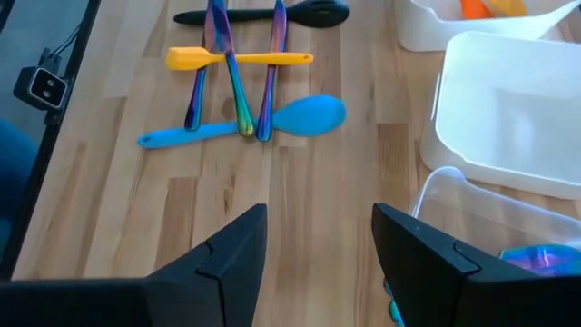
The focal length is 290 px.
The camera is 0.346 metres above the table.
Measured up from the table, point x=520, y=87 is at 0.017 metres.
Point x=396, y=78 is 0.000 metres above the table.
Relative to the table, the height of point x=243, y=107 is 0.017 metres.
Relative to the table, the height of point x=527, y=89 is 0.015 metres.
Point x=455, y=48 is 0.076 metres above the table.
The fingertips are 0.236 metres off the table.
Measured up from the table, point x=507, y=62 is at 0.052 metres.
